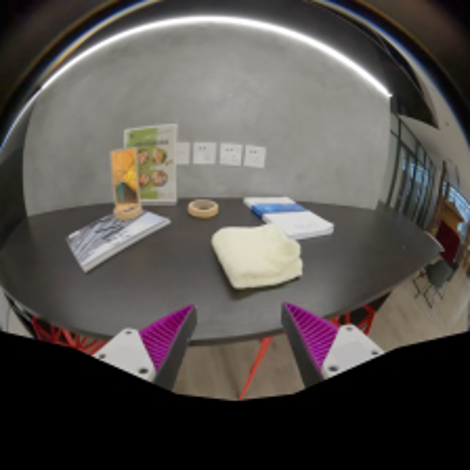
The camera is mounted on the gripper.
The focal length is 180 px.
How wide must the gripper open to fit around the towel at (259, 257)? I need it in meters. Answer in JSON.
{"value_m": 0.170}

